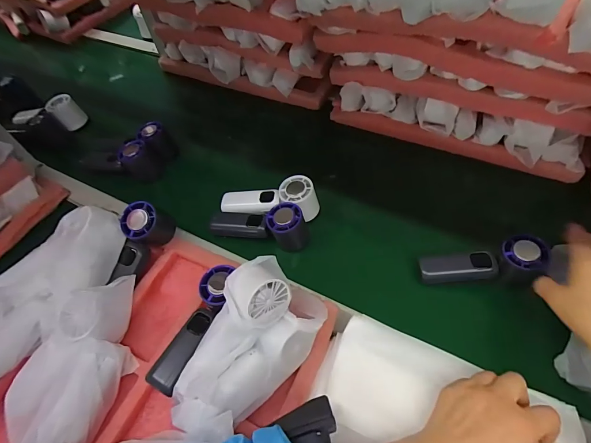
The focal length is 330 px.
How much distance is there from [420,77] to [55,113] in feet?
2.460

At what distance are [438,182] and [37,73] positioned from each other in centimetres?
112.3

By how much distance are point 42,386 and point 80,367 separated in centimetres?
3.8

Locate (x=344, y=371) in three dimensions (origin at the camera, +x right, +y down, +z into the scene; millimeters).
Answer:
(53, 161, 356)

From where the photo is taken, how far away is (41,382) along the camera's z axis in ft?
1.170

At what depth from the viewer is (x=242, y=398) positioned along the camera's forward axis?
0.337 m

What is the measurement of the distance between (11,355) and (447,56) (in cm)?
70.4

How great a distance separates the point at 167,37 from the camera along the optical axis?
81.0 cm

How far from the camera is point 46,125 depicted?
2.335ft

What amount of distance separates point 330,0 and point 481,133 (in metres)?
0.325

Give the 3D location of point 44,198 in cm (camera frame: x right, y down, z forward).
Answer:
(-45.4, -4.1, 59.8)

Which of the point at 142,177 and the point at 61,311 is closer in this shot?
the point at 61,311

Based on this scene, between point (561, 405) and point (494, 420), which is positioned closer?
point (494, 420)

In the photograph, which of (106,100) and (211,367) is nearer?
(211,367)

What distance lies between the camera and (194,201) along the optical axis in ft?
2.425

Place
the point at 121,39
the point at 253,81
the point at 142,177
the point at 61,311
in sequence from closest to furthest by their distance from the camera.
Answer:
the point at 61,311
the point at 142,177
the point at 253,81
the point at 121,39

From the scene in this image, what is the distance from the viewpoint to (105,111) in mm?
786

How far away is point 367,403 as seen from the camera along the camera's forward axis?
0.332 m

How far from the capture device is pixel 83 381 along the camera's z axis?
1.178ft

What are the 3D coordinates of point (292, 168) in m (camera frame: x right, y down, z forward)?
(-0.008, -0.125, 0.788)

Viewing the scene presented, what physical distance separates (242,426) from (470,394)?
22.7cm

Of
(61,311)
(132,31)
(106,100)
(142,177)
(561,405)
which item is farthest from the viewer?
(132,31)

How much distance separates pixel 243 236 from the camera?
51.9 cm
